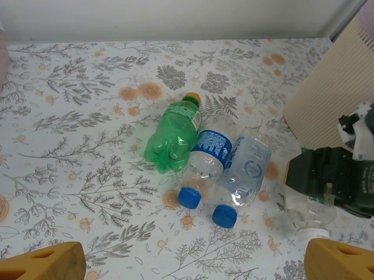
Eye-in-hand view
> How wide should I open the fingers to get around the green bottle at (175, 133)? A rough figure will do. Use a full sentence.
The width of the green bottle at (175, 133) is 2 inches.
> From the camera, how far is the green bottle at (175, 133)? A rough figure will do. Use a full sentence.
The distance from the camera to the green bottle at (175, 133) is 14 inches.
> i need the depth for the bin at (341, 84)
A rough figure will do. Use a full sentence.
The range from the camera to the bin at (341, 84) is 16 inches.
